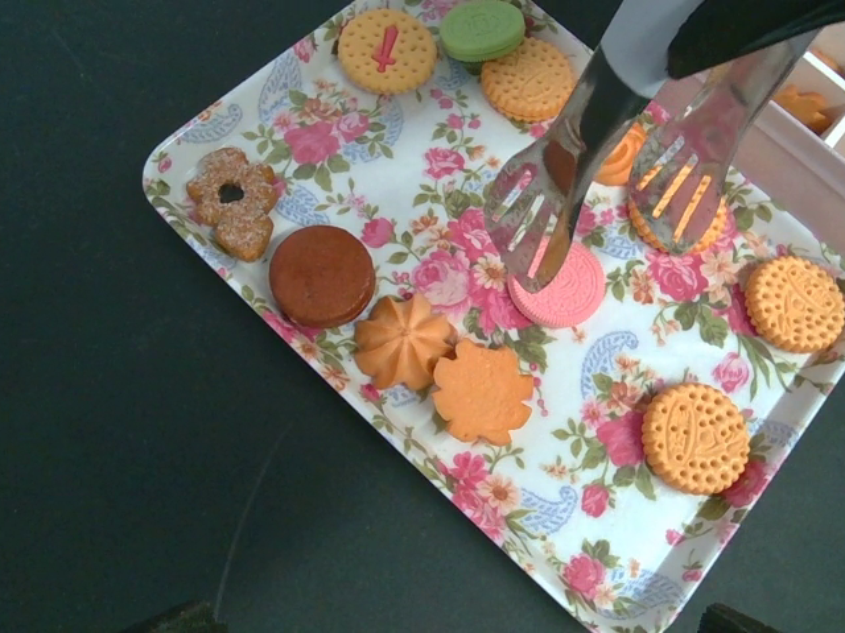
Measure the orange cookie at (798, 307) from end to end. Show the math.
Real span ~ 4.8 cm
Opposite edges: (752, 273), (836, 335)
Span in pixels = sqrt((836 - 752)**2 + (335 - 273)**2) = 104 px
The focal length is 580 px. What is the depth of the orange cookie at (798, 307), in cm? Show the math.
Depth = focal length * real span / span in pixels = 580 * 4.8 / 104 = 26.8 cm
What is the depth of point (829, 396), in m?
0.274
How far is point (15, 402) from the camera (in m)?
0.234
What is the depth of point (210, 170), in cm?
25.7
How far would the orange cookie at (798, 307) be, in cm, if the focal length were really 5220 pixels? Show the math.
Depth = focal length * real span / span in pixels = 5220 * 4.8 / 104 = 240.9 cm
